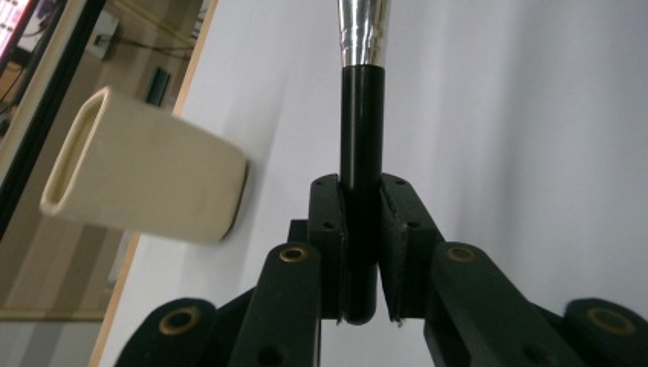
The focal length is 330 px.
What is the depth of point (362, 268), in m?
0.09
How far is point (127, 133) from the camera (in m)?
0.20
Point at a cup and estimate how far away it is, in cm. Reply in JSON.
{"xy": [144, 178], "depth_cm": 20.1}
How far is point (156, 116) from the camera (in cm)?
20.7
